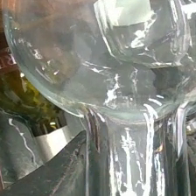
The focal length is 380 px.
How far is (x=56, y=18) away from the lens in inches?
4.29

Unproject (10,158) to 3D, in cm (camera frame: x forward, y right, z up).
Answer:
(37.2, -8.2, -5.7)

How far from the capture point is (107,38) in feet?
0.344

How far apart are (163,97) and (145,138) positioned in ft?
0.044

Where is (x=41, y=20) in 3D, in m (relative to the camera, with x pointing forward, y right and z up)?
(0.111, -0.016, 0.022)

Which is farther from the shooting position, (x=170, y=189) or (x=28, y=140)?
(x=28, y=140)

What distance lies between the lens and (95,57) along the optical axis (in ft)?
0.354

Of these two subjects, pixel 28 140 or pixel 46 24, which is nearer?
pixel 46 24

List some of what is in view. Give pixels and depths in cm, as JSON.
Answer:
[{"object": "wine bottle", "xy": [129, 14], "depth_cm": 10.2}]

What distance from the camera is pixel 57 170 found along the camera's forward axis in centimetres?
10.4

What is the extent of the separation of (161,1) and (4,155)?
0.299 m

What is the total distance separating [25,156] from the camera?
0.380 meters

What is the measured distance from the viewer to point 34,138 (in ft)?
0.986

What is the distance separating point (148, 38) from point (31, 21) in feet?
0.115

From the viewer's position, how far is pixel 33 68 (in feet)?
0.392

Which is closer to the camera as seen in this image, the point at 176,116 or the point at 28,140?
the point at 176,116

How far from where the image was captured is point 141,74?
0.107 m
